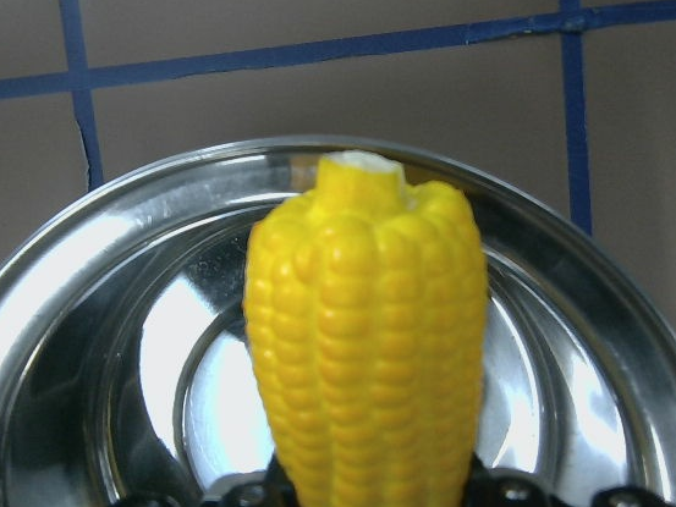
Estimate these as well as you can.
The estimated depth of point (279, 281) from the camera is 10.8 centimetres.
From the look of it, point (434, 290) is 10.6 centimetres from the camera.
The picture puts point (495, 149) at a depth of 27.8 centimetres.
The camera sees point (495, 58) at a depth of 27.3 centimetres.
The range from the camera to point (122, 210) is 15.7 centimetres.
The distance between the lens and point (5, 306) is 16.3 centimetres.
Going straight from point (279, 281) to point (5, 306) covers 10.2 centimetres.
